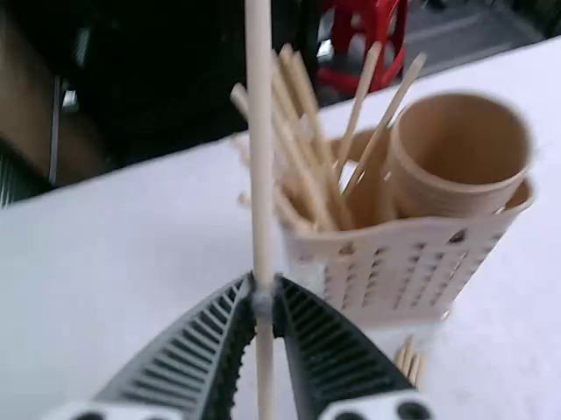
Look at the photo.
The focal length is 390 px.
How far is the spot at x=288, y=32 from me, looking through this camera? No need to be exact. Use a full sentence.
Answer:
The camera sees the spot at x=288, y=32 at a depth of 70cm.
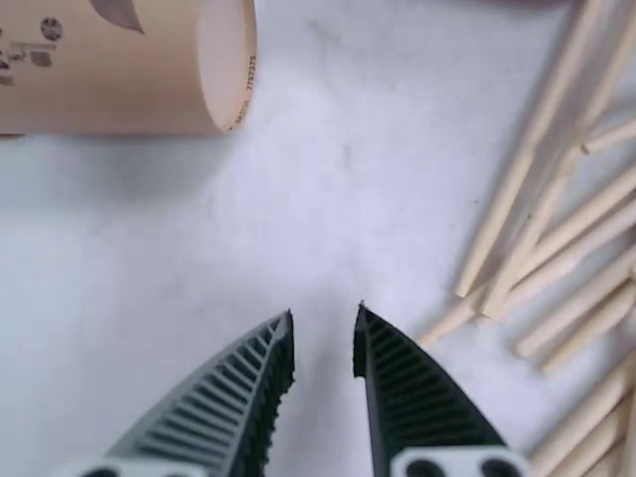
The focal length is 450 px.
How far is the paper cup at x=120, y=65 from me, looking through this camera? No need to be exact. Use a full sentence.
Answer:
The camera sees the paper cup at x=120, y=65 at a depth of 12cm.
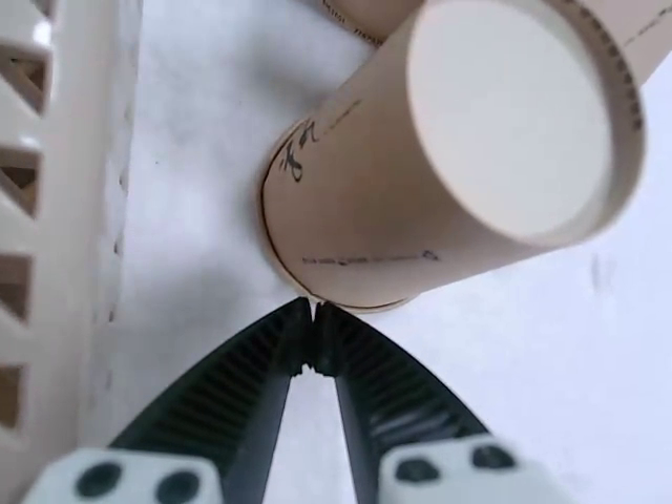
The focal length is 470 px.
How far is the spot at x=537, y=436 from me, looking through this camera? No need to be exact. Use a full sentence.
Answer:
The camera sees the spot at x=537, y=436 at a depth of 16cm.
